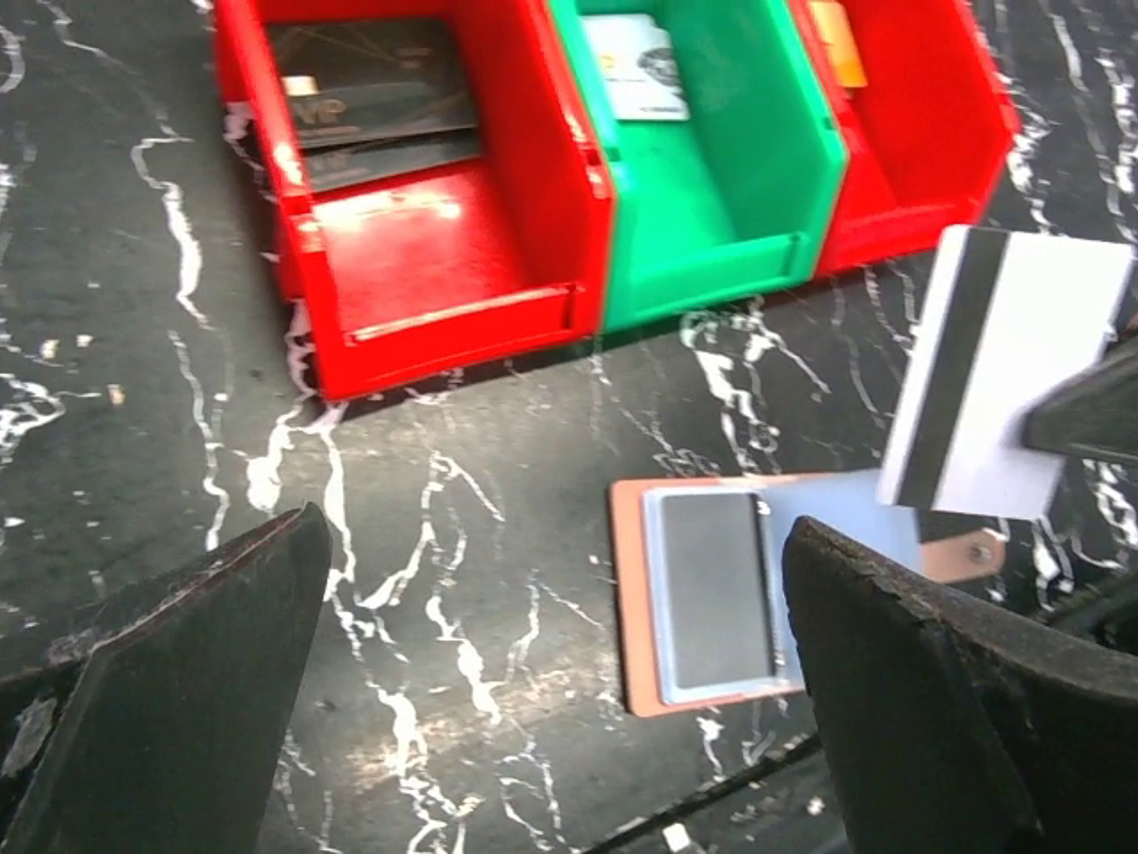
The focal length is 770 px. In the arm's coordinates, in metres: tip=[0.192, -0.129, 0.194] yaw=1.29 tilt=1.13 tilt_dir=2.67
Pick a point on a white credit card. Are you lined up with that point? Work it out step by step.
White credit card: pixel (1023, 289)
Where the gripper would land if lowered vertically: (393, 565)
Gap right in the picture ~ 0.142 m
Gap up in the picture ~ 0.071 m
Picture right, in the arm's axes = (cos(yaw), sin(yaw)) = (cos(1.29), sin(1.29)) = (0.277, 0.961)
Picture up, in the arm's axes = (-sin(yaw), cos(yaw)) = (-0.961, 0.277)
Move = gap right * picture right + gap up * picture up = 0.142 * (0.277, 0.961) + 0.071 * (-0.961, 0.277) = (-0.029, 0.156) m
New position = tip + move = (0.192, -0.129) + (-0.029, 0.156) = (0.163, 0.027) m
Length of the move = sqrt((-0.029)**2 + 0.156**2) = 0.159 m
Lined up (within 0.02 m)? 0.159 >= 0.02, so no
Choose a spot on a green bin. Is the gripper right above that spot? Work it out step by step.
Green bin: pixel (724, 177)
Where the gripper would land if lowered vertically: (393, 565)
Gap right in the picture ~ 0.160 m
Gap up in the picture ~ 0.204 m
Picture right, in the arm's axes = (cos(yaw), sin(yaw)) = (cos(1.29), sin(1.29)) = (0.277, 0.961)
Picture up, in the arm's axes = (-sin(yaw), cos(yaw)) = (-0.961, 0.277)
Move = gap right * picture right + gap up * picture up = 0.160 * (0.277, 0.961) + 0.204 * (-0.961, 0.277) = (-0.152, 0.210) m
New position = tip + move = (0.192, -0.129) + (-0.152, 0.210) = (0.040, 0.081) m
Length of the move = sqrt((-0.152)**2 + 0.210**2) = 0.259 m
Lined up (within 0.02 m)? 0.259 >= 0.02, so no
